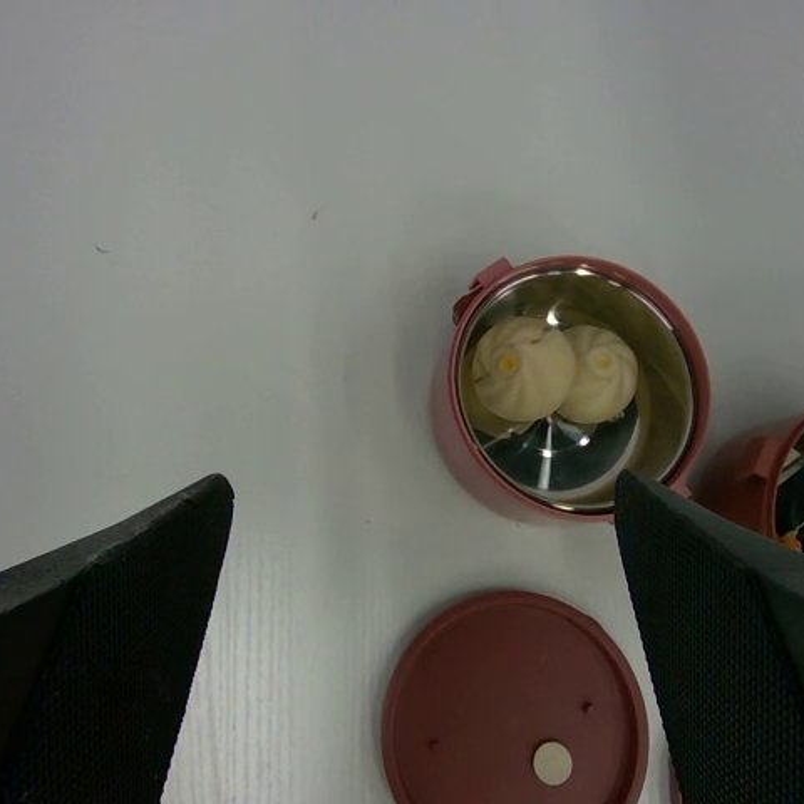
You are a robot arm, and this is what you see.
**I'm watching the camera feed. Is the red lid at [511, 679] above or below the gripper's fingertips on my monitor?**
below

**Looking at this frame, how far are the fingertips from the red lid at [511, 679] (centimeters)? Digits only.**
25.9

